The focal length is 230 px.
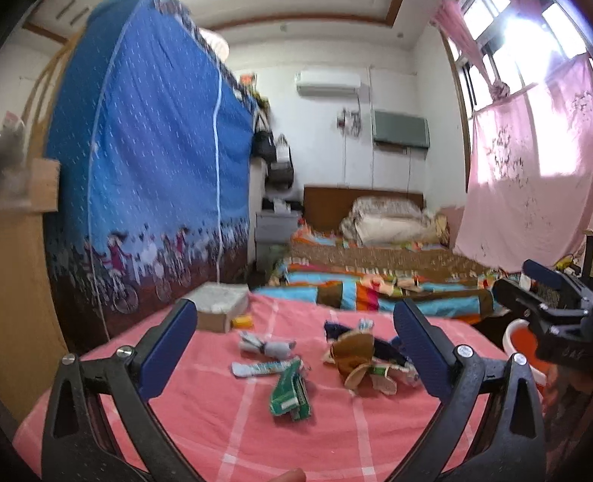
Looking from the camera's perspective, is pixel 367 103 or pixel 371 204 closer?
pixel 371 204

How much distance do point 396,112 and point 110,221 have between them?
9.821 ft

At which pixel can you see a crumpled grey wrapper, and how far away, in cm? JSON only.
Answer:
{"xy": [265, 345], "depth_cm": 25.2}

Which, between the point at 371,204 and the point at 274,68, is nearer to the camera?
the point at 371,204

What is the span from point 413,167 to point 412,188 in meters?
0.263

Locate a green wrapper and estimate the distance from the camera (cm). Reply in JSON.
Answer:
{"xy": [290, 391], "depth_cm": 17.2}

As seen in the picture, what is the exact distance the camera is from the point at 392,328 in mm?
334

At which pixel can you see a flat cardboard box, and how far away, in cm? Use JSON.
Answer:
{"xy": [217, 304], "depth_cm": 33.0}

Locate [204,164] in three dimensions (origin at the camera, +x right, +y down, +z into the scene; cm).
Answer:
(-44.7, -37.4, 103.3)

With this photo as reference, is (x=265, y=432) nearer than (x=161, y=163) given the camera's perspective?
Yes

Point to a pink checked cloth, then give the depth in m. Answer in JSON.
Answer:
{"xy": [229, 423], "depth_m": 0.149}

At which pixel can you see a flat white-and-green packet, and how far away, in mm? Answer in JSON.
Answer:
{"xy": [259, 368], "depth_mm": 225}

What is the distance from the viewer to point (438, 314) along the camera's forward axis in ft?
1.998

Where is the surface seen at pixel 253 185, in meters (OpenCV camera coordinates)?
(-0.400, -0.515, 2.115)

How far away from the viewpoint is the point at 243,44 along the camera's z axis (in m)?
2.409

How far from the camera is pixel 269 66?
8.011 feet

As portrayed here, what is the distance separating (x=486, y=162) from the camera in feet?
4.130

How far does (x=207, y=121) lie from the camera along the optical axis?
1.016 metres

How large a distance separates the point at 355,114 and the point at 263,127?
1.201m

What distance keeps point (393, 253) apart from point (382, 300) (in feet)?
3.387

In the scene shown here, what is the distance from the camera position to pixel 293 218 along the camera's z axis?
2.247 meters

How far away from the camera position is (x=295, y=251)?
148.9cm
